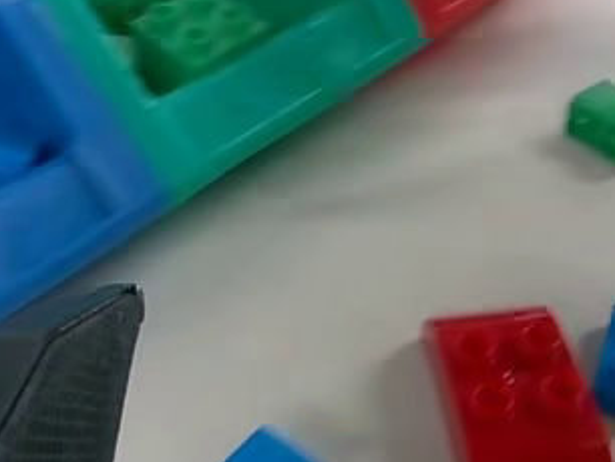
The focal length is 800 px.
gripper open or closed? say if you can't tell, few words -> can't tell, only one finger visible
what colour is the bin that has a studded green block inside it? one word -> Green
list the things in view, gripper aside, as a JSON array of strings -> ["blue bin", "green bin", "red bin edge", "green block in the green bin", "green block on the right", "red block", "blue object at the bottom edge", "blue object at the right edge", "pale work surface"]
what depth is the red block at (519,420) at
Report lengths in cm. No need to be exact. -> 18
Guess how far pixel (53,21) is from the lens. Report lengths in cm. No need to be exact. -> 22
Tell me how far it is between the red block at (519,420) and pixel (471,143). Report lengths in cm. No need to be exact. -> 13
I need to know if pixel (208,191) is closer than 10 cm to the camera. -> Nope.
